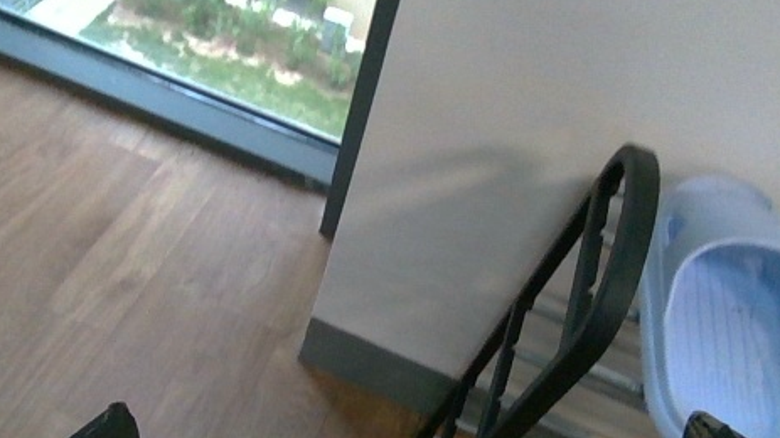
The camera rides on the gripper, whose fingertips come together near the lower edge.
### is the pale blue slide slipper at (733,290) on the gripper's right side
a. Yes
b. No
a. Yes

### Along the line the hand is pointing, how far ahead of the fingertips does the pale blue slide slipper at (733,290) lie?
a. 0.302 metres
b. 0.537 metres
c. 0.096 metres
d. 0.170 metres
a. 0.302 metres

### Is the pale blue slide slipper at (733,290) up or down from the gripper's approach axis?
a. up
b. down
b. down

